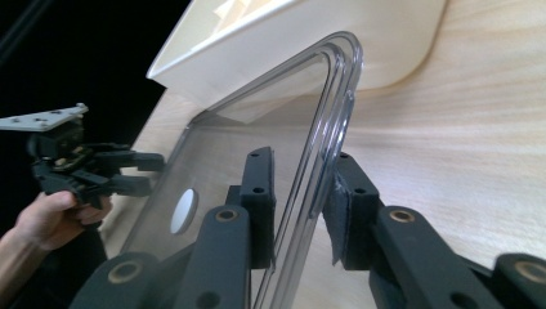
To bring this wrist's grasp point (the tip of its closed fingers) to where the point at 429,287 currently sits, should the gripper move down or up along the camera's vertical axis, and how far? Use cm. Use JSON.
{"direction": "down", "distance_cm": 1.7}

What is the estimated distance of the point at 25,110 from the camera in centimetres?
100.4

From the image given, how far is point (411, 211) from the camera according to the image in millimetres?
72

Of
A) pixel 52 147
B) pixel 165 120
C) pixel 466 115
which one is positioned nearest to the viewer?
pixel 466 115

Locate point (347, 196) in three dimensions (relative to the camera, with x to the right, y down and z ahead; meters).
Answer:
(0.020, 0.011, 0.076)

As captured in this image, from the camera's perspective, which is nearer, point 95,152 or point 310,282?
point 310,282

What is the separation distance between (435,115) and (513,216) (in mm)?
55

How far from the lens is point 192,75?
0.248 m

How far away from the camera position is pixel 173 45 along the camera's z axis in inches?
13.28

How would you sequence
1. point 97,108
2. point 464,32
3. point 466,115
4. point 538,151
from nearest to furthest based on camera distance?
point 538,151
point 466,115
point 464,32
point 97,108

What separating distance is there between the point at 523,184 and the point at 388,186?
0.048m

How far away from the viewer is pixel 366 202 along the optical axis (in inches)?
2.88

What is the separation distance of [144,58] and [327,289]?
47.13 inches

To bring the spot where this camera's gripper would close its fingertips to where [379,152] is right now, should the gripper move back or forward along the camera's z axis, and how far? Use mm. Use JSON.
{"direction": "forward", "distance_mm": 31}

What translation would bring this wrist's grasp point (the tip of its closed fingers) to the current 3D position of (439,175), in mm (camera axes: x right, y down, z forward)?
(62, 3, 5)

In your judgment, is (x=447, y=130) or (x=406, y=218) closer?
(x=406, y=218)

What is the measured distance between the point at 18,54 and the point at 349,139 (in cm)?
131.3

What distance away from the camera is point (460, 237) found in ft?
0.334

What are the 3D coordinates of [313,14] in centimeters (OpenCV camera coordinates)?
(1.8, -6.2, 12.4)

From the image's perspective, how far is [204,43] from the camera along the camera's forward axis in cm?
19.1

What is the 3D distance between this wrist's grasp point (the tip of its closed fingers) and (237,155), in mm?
133

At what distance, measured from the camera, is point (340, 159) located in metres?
0.094

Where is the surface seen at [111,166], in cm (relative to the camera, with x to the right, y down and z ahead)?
(-20.2, 1.6, 34.9)

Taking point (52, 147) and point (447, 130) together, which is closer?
point (447, 130)

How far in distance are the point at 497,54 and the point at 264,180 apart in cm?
12.4

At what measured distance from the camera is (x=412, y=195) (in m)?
0.121
